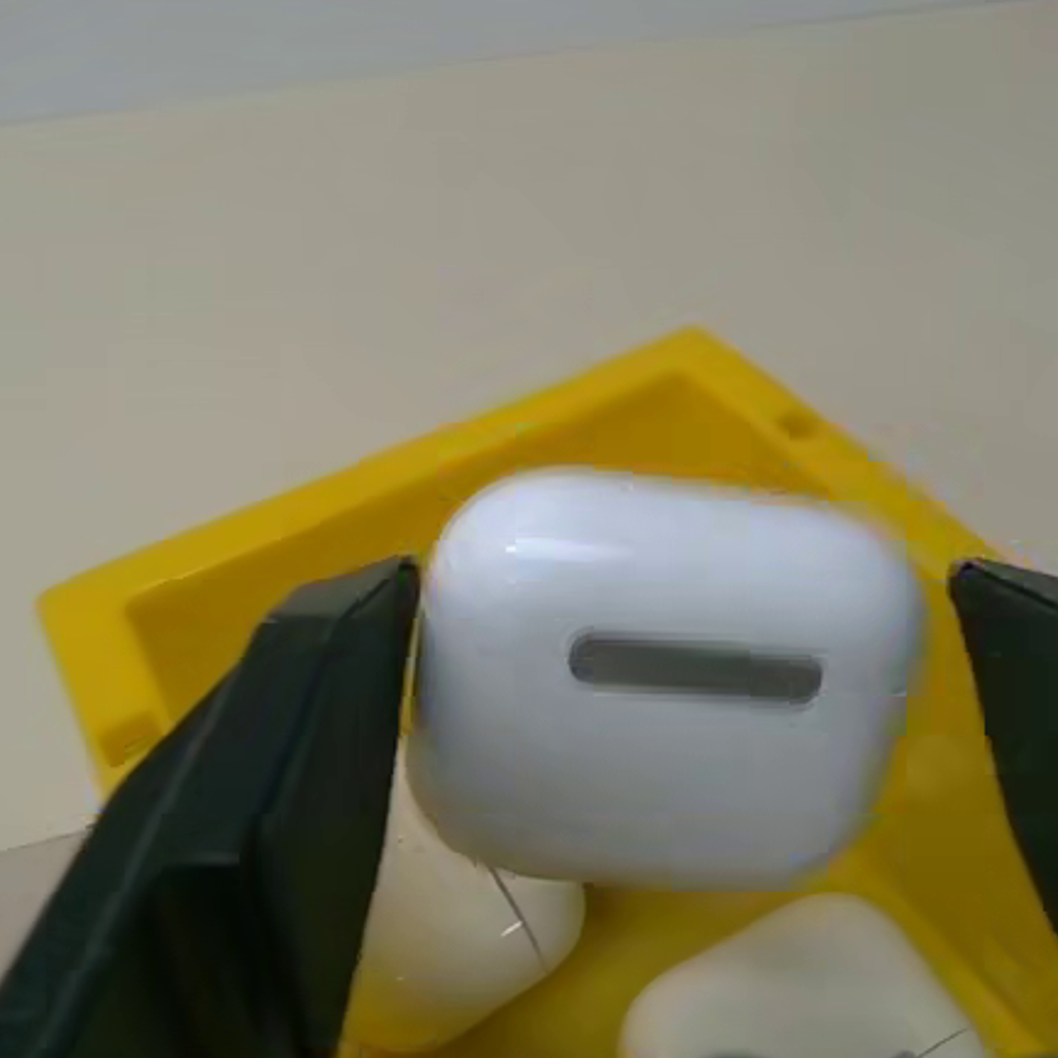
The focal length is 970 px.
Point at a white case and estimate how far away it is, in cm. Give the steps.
Position in the image: (656, 675)
Opposite edges: (422, 660), (901, 707)
Apparent span = √((901 − 422)² + (707 − 660)²) = 481 px
Real span ≈ 4.6 cm
Distance from the camera = focal length × real span / apparent span = 970 × 4.6 / 481 = 9.3 cm
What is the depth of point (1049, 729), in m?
0.083
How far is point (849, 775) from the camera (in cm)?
9.3
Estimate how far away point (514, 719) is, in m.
0.090
